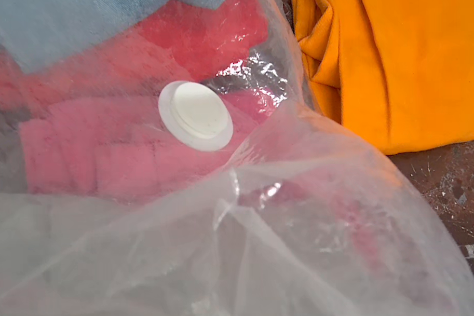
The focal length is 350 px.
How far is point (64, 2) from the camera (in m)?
0.23
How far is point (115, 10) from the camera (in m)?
0.24
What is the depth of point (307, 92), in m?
0.35
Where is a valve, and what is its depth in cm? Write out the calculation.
Location: (194, 114)
Edges: (162, 90), (229, 141)
Apparent size = sqrt((229 - 162)^2 + (141 - 90)^2) = 84 px
Real size: about 5.5 cm
Distance = focal length * real size / apparent size = 350 * 5.5 / 84 = 22.9 cm
